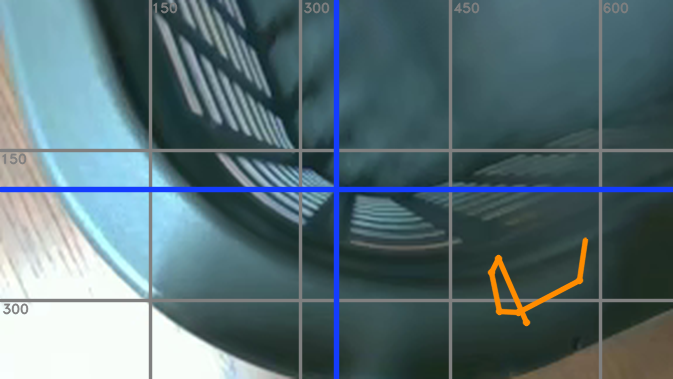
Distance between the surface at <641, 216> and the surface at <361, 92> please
26.3 cm
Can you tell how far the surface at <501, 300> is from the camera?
13.1 cm
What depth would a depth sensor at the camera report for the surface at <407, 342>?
12.9 cm
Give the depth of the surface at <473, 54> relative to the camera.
39.1 cm
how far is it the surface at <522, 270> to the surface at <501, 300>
0.7 cm
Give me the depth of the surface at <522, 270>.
13.2 cm
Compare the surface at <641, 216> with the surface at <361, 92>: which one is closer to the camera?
the surface at <641, 216>
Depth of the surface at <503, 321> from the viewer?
13.0 cm
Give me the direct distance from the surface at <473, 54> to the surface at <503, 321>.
27.9 cm
